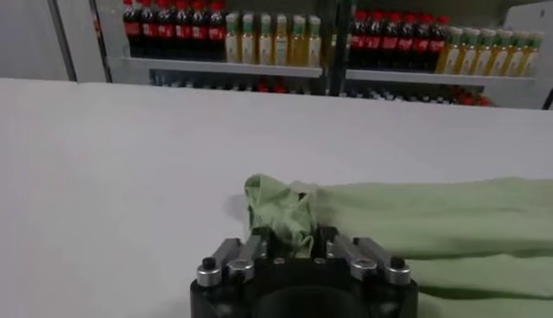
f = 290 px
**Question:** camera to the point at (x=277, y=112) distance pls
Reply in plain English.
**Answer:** Relative to the camera, the point at (x=277, y=112) sits at a depth of 519 millimetres.

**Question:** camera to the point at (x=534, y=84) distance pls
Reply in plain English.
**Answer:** Relative to the camera, the point at (x=534, y=84) sits at a depth of 1290 millimetres.

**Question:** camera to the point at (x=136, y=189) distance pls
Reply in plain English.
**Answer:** Relative to the camera, the point at (x=136, y=189) sits at a depth of 298 millimetres.

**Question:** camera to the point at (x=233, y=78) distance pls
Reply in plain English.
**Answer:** Relative to the camera, the point at (x=233, y=78) sits at a depth of 1521 millimetres.

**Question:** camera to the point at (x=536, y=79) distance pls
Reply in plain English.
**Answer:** Relative to the camera, the point at (x=536, y=79) sits at a depth of 1285 millimetres.

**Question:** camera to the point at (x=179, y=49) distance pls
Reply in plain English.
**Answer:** Relative to the camera, the point at (x=179, y=49) sits at a depth of 1253 millimetres.

